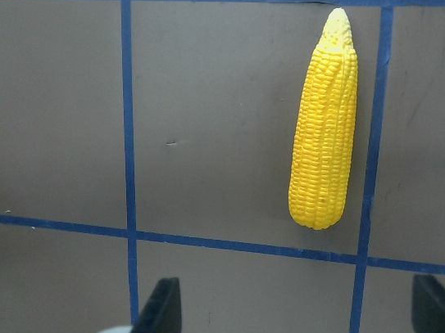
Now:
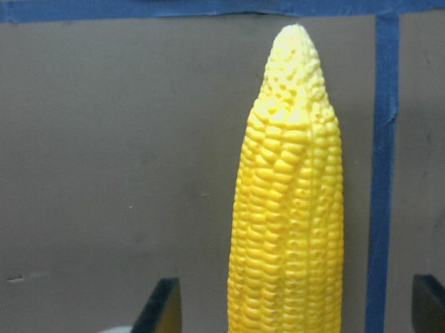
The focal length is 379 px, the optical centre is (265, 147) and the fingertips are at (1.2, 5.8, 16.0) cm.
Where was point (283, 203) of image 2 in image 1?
[327, 90]
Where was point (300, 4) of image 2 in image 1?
out of view
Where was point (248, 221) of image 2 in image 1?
[309, 100]
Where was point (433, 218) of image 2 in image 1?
[406, 119]
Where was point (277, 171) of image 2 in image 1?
[326, 75]
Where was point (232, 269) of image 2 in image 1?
[297, 128]
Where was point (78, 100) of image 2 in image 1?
[221, 43]
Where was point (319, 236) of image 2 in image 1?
[343, 109]
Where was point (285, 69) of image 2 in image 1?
[333, 27]
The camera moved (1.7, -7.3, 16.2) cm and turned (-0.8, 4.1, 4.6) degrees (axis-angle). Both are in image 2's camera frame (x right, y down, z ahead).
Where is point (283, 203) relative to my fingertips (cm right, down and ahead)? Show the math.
Match in image 1: (327, 90)
Lens distortion: small
Corrected for the turn = (327, 90) rotated by (0.8, -4.1, -4.6) degrees = (295, 81)
Shift in y = 81 - 203 = -122 px
Pixels from centre = 81 - 147 = -66 px
Depth = (focal length · move down - pixels from centre · move ahead) / shift = (379 · (-7.3) - (-66) · 16.2) / (-122) = (-2766.7 - (-1069.2)) / (-122) = -1697.5 / (-122) = 13.9 cm
Right of the camera = (x - centre x) · depth / focal length = (283 - 265) · 13.9 / 379 = 0.7 cm
Down from the camera = (y - centre y) · depth / focal length = (203 - 147) · 13.9 / 379 = 2.1 cm
Offset = (right, down, depth) - fingertips = (0.7, 2.1, 13.9) - (1.2, 5.8, 16.0) = (-0.5, -3.7, -2.1) cm
Would closing now pinch that exact spot? no
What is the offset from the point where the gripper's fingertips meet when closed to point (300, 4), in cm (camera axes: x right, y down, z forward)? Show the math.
Match in image 1: out of view, so can't triangulate
Depth ≈ 16.7 cm
Right of the camera = (x - centre x) · depth / focal length = (300 - 265) · 16.7 / 379 = 1.5 cm
Down from the camera = (y - centre y) · depth / focal length = (4 - 147) · 16.7 / 379 = -6.3 cm
Offset = (right, down, depth) - fingertips = (1.5, -6.3, 16.7) - (1.2, 5.8, 16.0) = (0.3, -12.1, 0.7) cm
Would closing now pinch that exact spot? no
